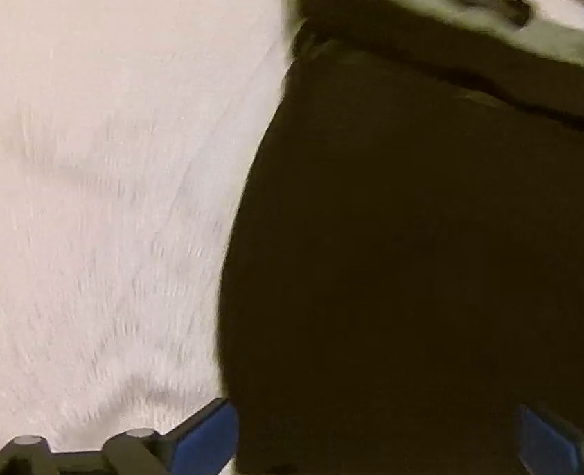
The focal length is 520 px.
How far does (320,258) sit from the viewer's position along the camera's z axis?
31.6 centimetres

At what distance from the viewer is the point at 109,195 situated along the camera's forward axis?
0.319 m

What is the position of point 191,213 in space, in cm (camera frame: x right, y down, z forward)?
(-6.4, -1.6, 32.1)

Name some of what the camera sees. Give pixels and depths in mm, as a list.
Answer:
- large black garment [454, 265]: 334 mm

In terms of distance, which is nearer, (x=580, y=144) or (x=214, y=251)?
(x=214, y=251)

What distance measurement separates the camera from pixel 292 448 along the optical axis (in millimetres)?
251

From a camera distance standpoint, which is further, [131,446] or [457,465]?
[457,465]

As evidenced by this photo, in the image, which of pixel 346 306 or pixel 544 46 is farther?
pixel 544 46

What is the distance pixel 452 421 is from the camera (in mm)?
275

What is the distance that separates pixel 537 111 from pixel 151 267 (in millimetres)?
388

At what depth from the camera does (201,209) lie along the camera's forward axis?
1.065ft

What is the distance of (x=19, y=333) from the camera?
254 mm

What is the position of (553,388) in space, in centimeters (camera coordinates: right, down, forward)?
(17.2, 9.9, 29.7)

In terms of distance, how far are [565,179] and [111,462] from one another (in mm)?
440

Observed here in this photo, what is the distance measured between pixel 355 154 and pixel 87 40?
258 millimetres

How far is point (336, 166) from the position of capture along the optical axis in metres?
0.362

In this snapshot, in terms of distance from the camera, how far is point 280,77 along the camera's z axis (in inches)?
16.40

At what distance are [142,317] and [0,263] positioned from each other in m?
0.099
